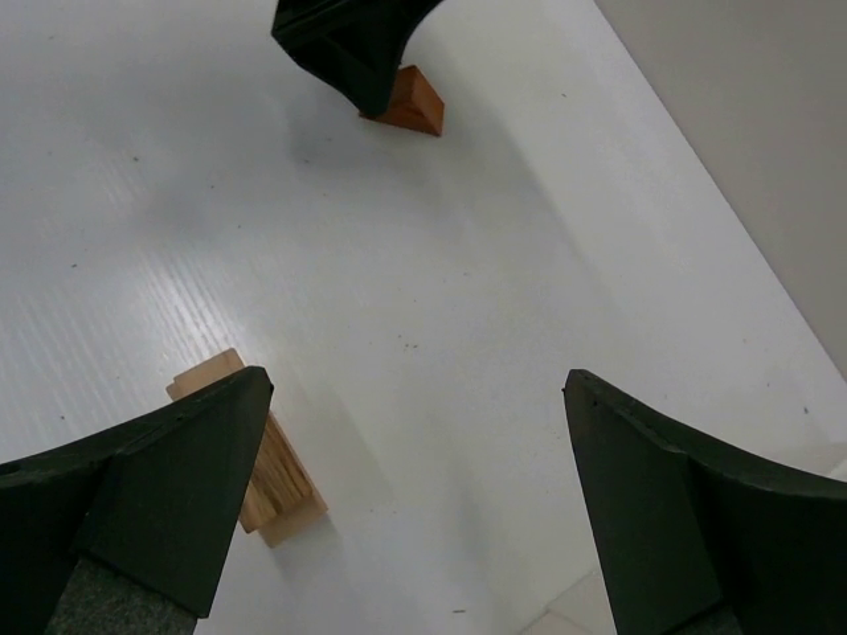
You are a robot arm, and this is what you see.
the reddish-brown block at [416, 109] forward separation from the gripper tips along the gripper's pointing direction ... 0.243 m
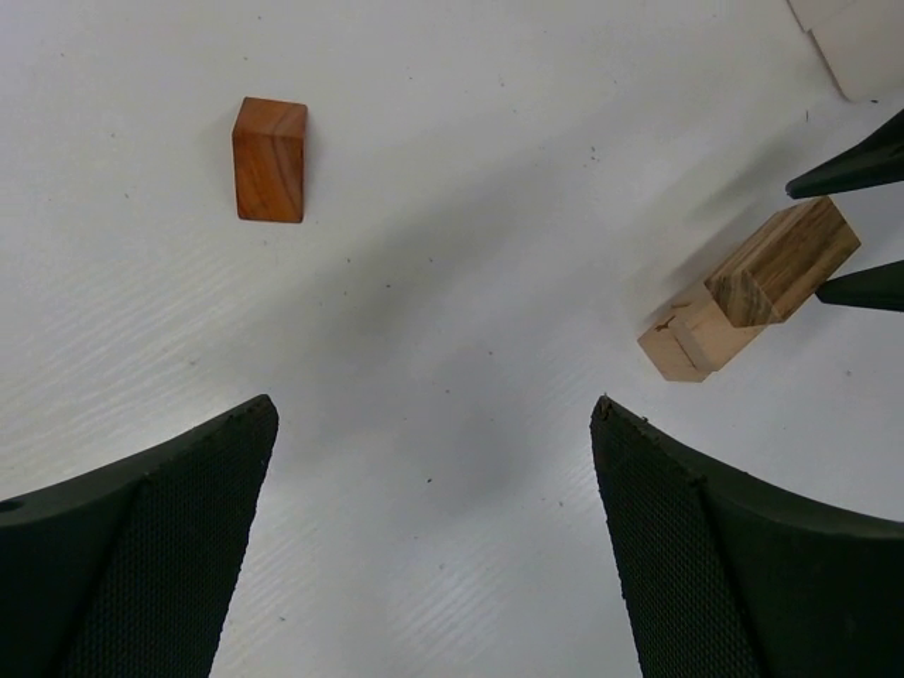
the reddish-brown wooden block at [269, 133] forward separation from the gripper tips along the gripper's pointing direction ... 0.137 m
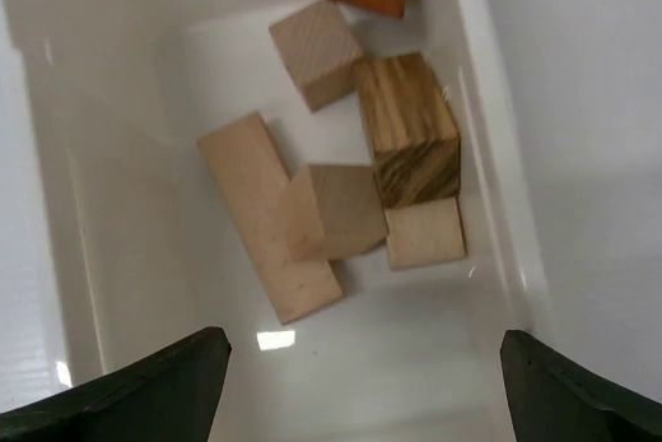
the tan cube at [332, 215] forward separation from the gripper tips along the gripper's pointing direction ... 0.058 m
